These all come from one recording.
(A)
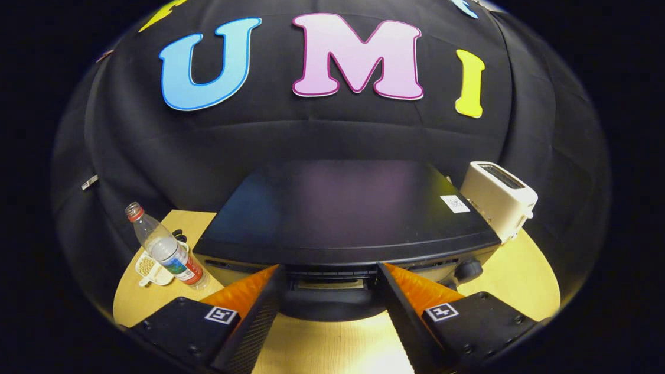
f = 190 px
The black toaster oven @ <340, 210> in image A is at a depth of 20.0 cm.
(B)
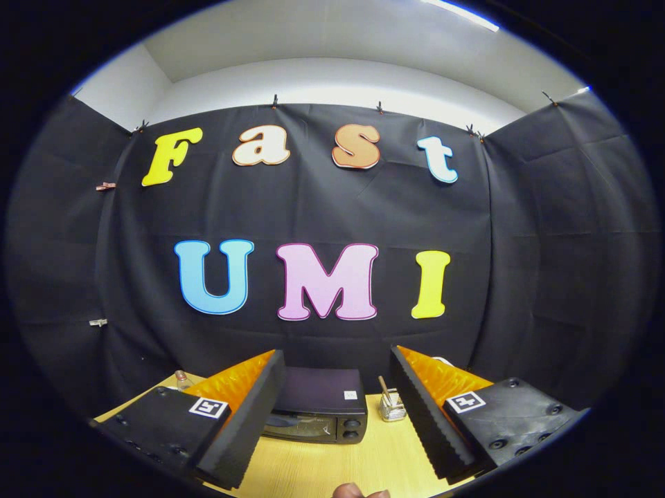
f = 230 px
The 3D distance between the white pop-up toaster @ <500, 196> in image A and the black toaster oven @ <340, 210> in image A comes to 39.3 cm.
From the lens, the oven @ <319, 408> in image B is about 36.8 cm away.
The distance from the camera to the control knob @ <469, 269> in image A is 15.5 cm.
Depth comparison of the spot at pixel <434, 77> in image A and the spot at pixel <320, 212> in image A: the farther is the spot at pixel <434, 77> in image A.
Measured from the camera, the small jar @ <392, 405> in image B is 50.4 cm away.
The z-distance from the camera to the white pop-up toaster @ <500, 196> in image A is 31.9 cm.
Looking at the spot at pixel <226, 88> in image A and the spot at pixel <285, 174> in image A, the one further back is the spot at pixel <226, 88> in image A.
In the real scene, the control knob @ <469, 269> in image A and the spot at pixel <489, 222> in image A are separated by 31.2 cm, point to point.
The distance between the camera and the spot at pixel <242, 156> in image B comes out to 79.0 cm.
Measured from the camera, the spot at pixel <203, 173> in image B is 76.9 cm away.
